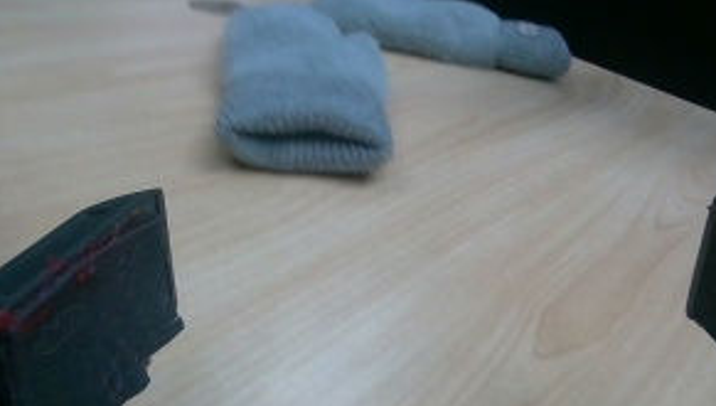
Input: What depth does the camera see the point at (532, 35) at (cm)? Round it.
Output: 43
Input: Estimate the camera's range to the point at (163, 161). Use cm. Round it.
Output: 25
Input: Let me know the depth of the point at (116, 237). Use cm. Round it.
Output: 8
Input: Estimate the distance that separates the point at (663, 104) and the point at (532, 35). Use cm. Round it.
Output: 12
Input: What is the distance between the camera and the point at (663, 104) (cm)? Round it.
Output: 43
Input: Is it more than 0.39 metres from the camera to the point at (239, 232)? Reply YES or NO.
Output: NO
